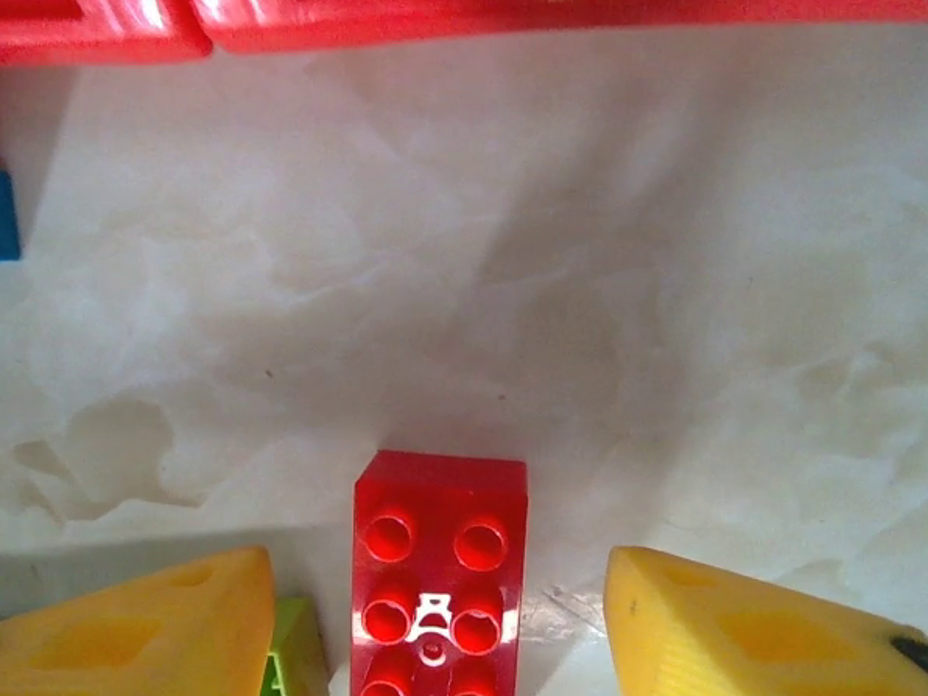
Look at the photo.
Operator: If the lime green brick located at x=299, y=659 and the red brick located at x=439, y=581 swapped places, which way would the red brick located at x=439, y=581 have to move across the image, right or left?
Robot: Left.
Operator: Looking through the camera, which side of the red brick located at x=439, y=581 does the lime green brick located at x=299, y=659 sit on, right or left?
Robot: Left.
